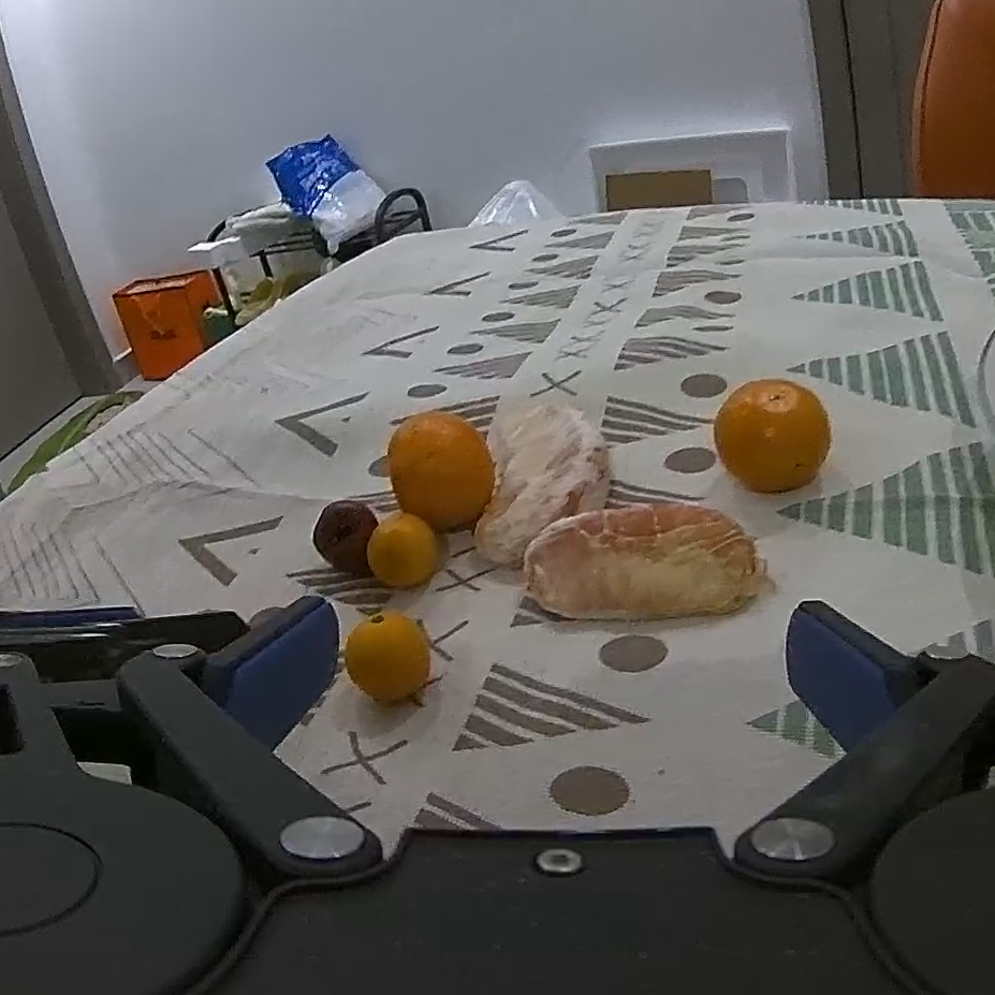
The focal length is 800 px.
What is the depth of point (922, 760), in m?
0.07
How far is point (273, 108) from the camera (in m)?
2.01
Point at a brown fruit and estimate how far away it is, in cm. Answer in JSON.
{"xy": [342, 532], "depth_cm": 26.8}
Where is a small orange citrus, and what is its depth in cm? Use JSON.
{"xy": [384, 648], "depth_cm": 21.4}
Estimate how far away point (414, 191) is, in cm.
194.8
